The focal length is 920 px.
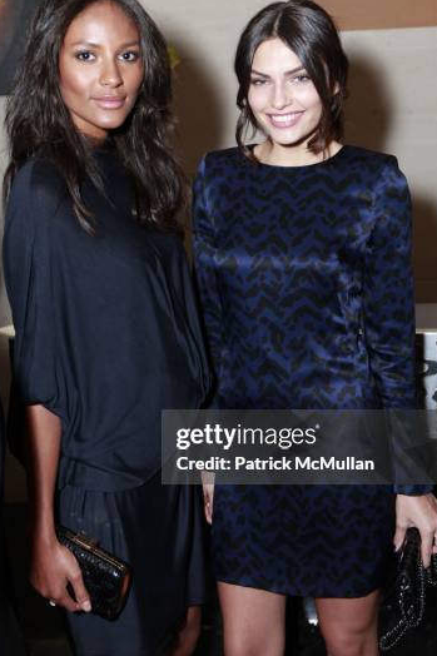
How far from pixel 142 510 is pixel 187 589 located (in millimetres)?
262

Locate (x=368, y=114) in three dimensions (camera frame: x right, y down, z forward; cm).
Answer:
(58, -83, 358)

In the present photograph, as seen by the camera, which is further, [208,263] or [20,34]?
[20,34]

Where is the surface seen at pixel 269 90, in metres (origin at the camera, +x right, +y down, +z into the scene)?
(0.10, -0.44, 1.71)

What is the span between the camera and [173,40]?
3523 millimetres

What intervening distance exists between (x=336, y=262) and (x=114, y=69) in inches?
21.1

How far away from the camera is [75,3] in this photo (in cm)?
165

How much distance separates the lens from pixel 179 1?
3.49 meters

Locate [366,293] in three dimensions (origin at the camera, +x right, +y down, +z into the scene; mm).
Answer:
(278, -65, 1739)

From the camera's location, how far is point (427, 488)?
5.88 ft

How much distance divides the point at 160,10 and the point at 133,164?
1.88 meters

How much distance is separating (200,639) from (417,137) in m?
2.06

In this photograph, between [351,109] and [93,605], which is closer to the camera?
[93,605]

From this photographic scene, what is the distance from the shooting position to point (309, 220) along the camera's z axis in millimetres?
1735

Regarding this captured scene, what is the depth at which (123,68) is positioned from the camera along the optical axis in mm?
1703

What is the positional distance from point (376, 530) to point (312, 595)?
0.60 feet

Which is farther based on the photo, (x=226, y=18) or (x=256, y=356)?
(x=226, y=18)

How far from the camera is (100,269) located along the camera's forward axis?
1.64 metres

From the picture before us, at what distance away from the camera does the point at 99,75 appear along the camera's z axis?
5.44 feet

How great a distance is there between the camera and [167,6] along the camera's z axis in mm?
3493

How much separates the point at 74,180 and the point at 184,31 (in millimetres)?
2079
